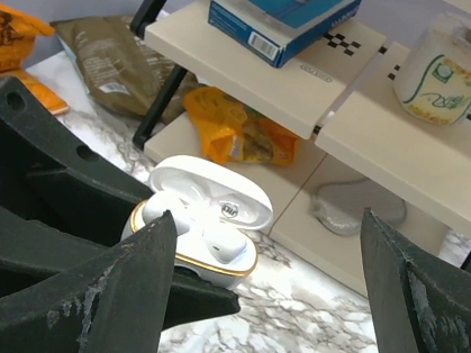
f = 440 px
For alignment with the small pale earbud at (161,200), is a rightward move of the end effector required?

Nope

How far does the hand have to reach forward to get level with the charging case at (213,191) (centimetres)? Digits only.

3.0

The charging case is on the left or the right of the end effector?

left

